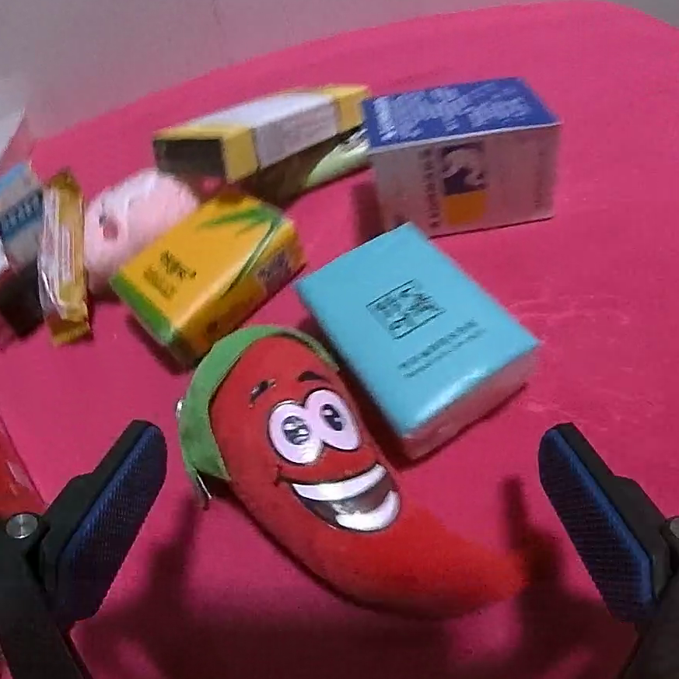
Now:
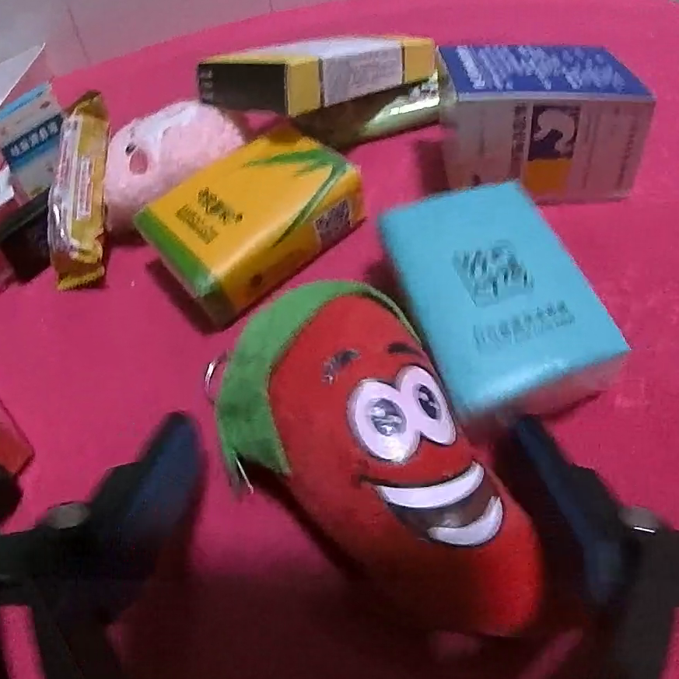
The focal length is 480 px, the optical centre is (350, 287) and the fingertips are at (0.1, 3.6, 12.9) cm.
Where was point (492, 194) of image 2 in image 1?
[395, 240]
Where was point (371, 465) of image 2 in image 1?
[285, 468]
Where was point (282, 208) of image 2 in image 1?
[228, 263]
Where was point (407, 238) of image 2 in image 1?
[323, 287]
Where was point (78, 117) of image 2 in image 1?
[56, 194]
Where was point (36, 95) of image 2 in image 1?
[18, 172]
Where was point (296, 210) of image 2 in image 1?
[240, 264]
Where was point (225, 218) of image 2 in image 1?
[182, 276]
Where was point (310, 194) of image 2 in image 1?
[251, 249]
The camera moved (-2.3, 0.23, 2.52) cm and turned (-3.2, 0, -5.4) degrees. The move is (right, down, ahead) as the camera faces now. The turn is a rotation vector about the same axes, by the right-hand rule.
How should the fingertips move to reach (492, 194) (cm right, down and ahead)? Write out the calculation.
Match in image 1: (395, 240)
Lens distortion: too large to triangulate
Depth ~ 14.5 cm
Right of the camera ~ 4.5 cm
Down from the camera ~ -2.9 cm
From the fingertips = (right, down, depth) - fingertips = (4.5, -2.9, 14.5) - (0.1, 3.6, 12.9) = (4.4, -6.5, 1.6) cm
Between the fingers? no
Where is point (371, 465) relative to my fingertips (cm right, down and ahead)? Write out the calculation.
Match in image 1: (285, 468)
Lens distortion: small
With the camera's turn undone = (285, 468) rotated by (3.2, 0, 5.4) degrees = (271, 431)
Shift in x = 271 - 371 = -100 px
Pixels from centre = 271 - 350 = -79 px
Depth = (focal length * move right - pixels from centre * move ahead) / shift = (480 * (-2.3) - (-79) * 2.52) / (-100) = (-1104 - (-199.08)) / (-100) = -904.92 / (-100) = 9.0 cm
Right of the camera ~ 0.4 cm
Down from the camera ~ 3.5 cm
From the fingertips = (right, down, depth) - fingertips = (0.4, 3.5, 9.0) - (0.1, 3.6, 12.9) = (0.3, -0.1, -3.9) cm
Between the fingers? maybe
